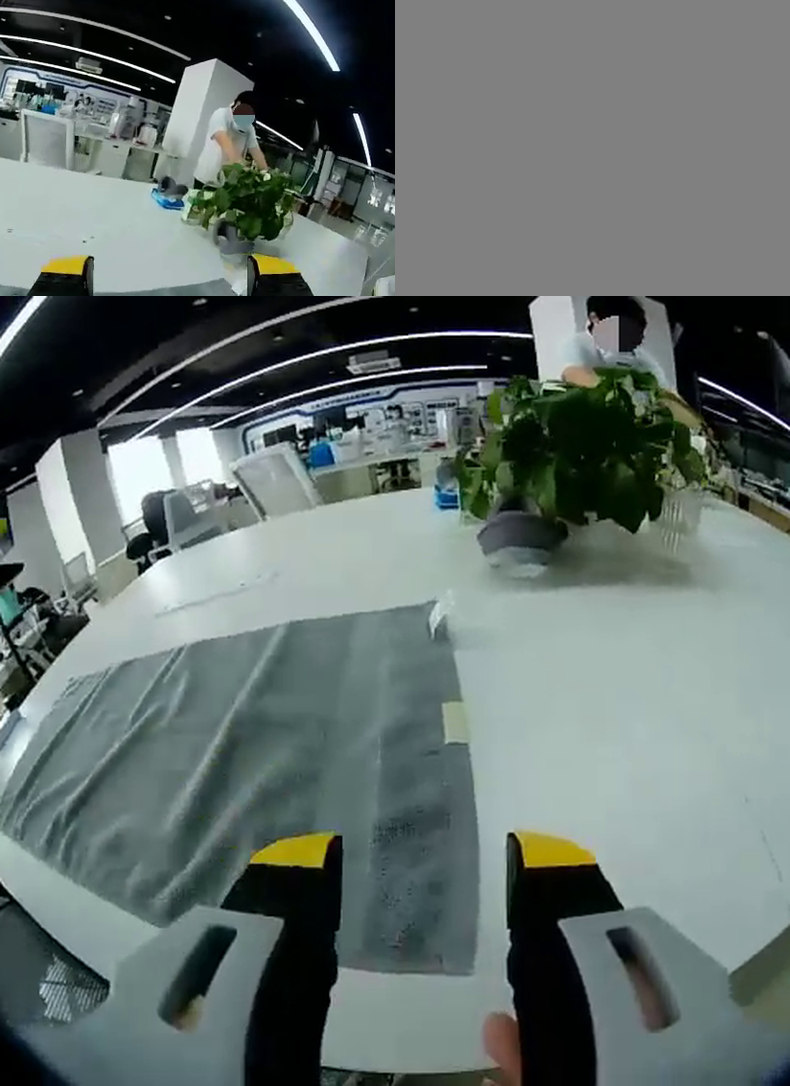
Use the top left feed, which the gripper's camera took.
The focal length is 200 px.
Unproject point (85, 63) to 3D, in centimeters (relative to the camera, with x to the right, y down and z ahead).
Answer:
(-345.7, -278.7, 538.9)

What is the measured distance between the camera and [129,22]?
3.027 m

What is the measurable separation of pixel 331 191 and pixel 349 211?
1003 millimetres

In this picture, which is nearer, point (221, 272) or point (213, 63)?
point (221, 272)

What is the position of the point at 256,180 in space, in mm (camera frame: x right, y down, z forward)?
(205, 109, 678)

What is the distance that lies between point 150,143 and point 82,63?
4.405 m

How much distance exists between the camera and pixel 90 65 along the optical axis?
5490 mm

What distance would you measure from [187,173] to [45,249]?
3044 mm

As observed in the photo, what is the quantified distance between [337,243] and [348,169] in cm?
608.9

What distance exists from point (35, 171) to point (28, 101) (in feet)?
17.009

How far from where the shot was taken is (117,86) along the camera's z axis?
6.243 meters

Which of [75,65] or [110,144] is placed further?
[75,65]

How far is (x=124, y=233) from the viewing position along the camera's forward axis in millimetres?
533

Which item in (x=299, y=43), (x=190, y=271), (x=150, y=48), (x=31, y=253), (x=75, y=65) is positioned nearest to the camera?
(x=31, y=253)

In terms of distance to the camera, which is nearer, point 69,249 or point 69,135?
point 69,249

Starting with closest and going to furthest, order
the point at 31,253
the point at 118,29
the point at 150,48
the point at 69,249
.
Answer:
the point at 31,253 < the point at 69,249 < the point at 118,29 < the point at 150,48

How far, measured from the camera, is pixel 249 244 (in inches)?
21.34

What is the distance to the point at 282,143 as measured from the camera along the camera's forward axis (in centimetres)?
606.4

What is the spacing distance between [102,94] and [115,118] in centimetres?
318.4

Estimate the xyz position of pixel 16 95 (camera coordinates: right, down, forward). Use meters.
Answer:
(-4.833, -1.610, 3.770)

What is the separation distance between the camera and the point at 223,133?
149.3 centimetres

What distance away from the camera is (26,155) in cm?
98.3

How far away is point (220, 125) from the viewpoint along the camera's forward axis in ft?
5.143
